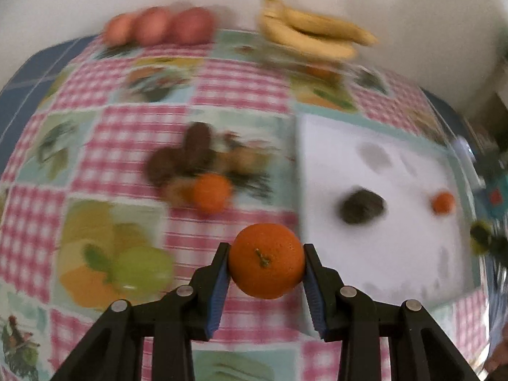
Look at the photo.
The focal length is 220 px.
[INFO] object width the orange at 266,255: 0.035 m.
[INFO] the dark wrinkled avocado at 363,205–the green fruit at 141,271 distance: 0.191 m.
